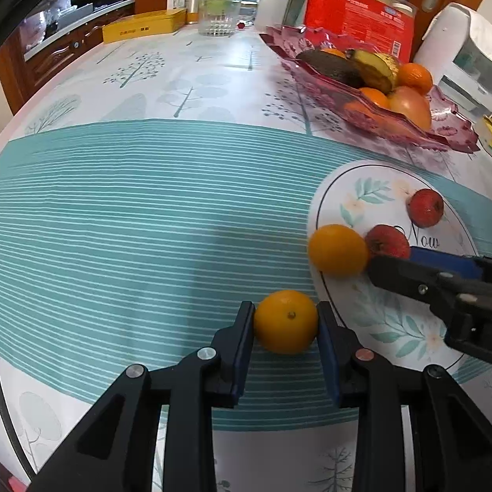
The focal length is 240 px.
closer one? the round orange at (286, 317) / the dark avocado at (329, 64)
round orange
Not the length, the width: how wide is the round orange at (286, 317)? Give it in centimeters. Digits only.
2.9
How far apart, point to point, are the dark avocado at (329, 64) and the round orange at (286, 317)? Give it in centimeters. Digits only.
24.2
